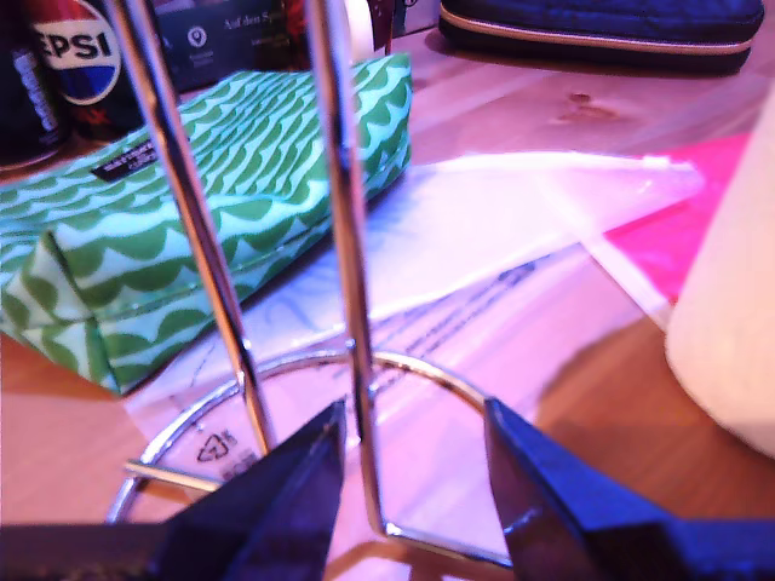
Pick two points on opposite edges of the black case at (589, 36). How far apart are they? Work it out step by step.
True size ~ 21.9 cm
Edges: (447, 36), (752, 36)
Size in pixels = 752 - 447 = 305 px
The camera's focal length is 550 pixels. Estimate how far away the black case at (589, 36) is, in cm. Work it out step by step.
Depth = focal length * true size / size in pixels = 550 * 21.9 / 305 = 39.5 cm
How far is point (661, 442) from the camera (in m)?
0.18
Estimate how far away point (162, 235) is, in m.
0.19
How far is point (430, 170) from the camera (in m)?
0.31
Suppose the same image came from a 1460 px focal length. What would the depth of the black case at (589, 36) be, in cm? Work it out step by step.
Depth = focal length * true size / size in pixels = 1460 * 21.9 / 305 = 104.8 cm
